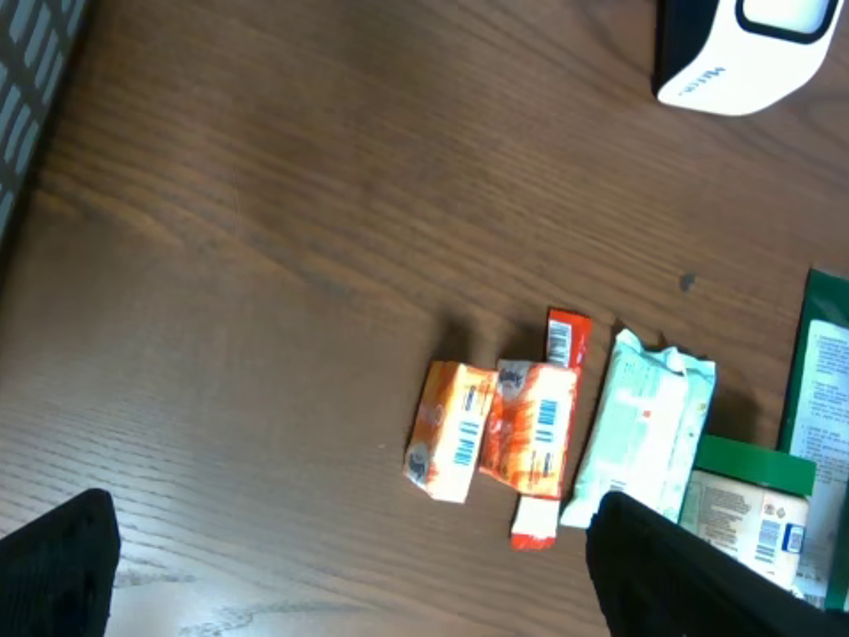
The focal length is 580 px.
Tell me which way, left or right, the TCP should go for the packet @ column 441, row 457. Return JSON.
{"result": "right"}
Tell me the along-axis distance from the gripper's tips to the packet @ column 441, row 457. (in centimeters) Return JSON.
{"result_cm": 17.7}
